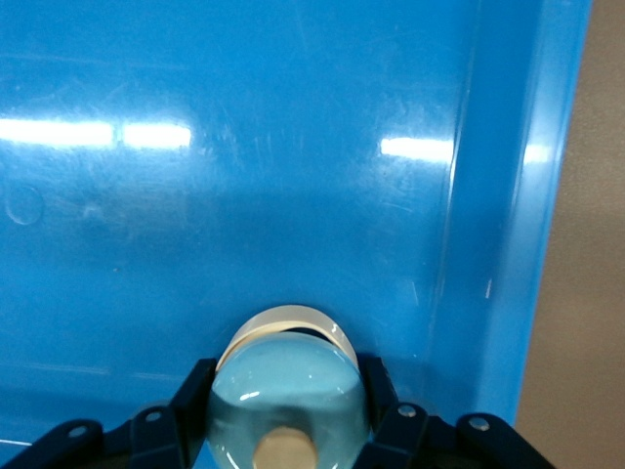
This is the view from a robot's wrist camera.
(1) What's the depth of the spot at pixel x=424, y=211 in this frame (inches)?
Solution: 5.7
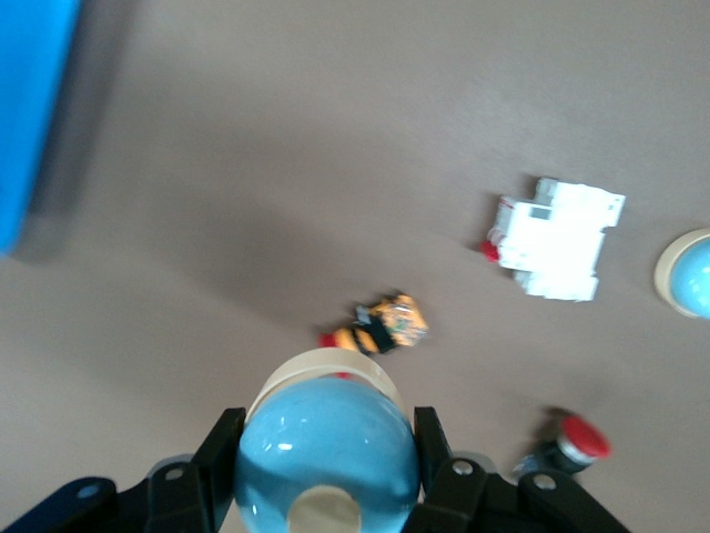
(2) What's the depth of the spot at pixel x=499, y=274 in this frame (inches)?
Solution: 12.8
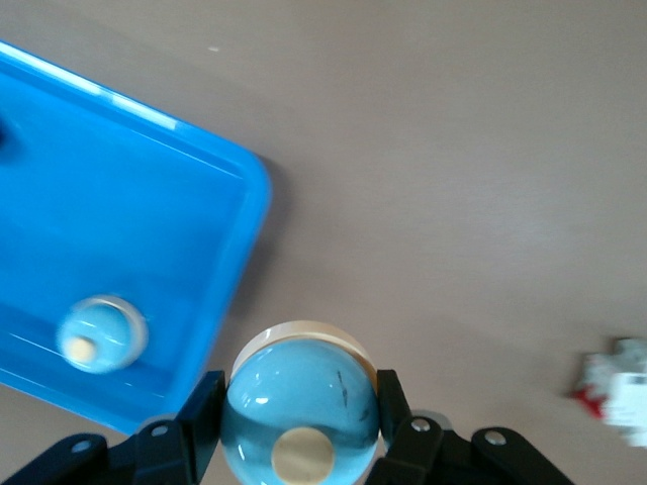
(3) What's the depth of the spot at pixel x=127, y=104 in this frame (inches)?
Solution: 11.2
